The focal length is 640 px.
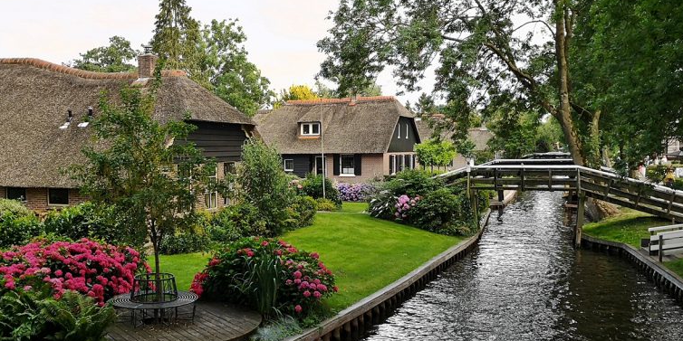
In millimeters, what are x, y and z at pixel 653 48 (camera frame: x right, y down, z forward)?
(6776, -2653, 14503)

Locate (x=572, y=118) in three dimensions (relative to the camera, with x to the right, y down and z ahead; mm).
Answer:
(11934, -2652, 34062)

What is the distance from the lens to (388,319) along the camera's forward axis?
16246mm

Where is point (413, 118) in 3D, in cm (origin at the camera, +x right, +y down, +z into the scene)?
(560, -403, 5080)

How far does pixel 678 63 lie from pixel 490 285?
875cm

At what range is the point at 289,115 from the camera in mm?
48835

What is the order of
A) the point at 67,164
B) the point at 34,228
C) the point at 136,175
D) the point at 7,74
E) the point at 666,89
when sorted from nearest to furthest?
the point at 136,175 → the point at 666,89 → the point at 34,228 → the point at 67,164 → the point at 7,74

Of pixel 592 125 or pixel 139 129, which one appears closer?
pixel 139 129

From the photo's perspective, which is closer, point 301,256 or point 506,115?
point 301,256

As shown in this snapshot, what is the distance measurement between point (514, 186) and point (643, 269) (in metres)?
8.05

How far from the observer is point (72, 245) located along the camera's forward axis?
522 inches

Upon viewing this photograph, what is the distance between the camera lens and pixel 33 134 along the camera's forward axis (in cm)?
2489

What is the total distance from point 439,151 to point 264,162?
1001 inches

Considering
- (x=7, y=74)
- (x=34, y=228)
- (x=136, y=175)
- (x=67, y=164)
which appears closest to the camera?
(x=136, y=175)

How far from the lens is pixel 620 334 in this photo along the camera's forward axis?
49.6 ft

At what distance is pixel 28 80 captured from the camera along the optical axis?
2835 centimetres

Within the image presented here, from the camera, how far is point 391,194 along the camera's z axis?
29456mm

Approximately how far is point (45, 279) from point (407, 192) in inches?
786

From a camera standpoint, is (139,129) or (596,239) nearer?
(139,129)

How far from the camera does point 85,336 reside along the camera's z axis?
10281 millimetres

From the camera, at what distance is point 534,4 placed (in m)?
29.6

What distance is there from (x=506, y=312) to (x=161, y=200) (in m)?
9.86

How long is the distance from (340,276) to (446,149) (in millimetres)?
31755
